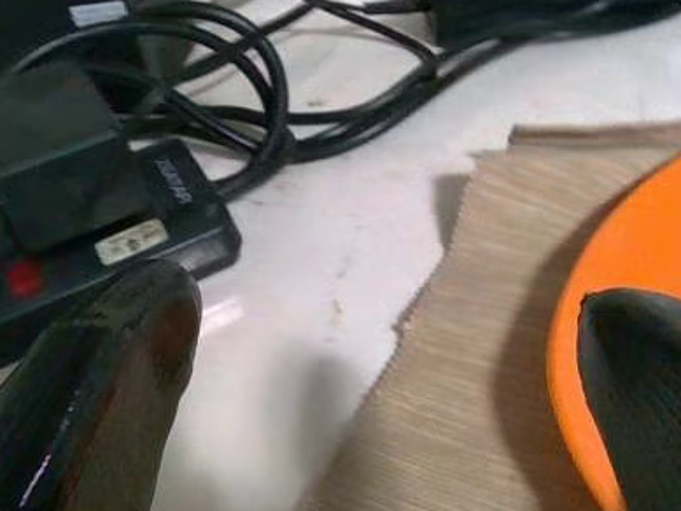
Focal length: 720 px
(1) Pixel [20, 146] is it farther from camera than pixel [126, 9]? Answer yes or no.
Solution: no
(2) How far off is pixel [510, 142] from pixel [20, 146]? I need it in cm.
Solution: 19.0 cm
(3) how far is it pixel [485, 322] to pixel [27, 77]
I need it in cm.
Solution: 18.6 cm
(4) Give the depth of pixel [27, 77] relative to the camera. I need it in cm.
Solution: 25.6 cm
